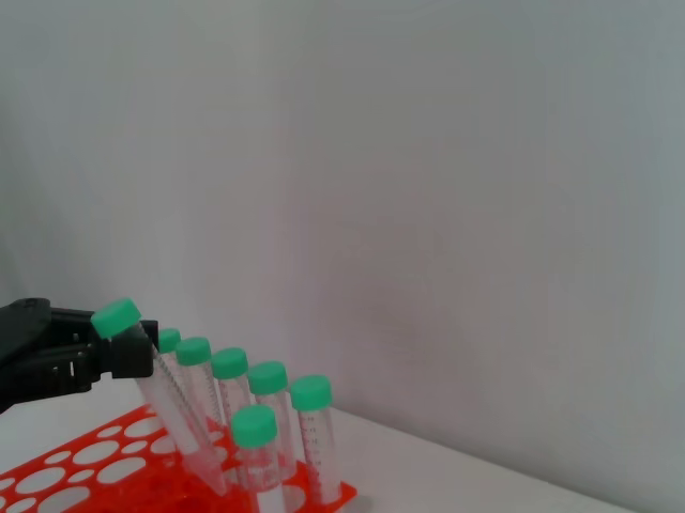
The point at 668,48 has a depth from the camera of 0.329 m.
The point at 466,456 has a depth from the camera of 0.492 m.
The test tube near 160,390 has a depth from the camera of 0.365 m.
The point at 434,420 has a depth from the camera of 0.518 m.
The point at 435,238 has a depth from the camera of 0.455 m.
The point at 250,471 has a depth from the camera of 0.339 m.
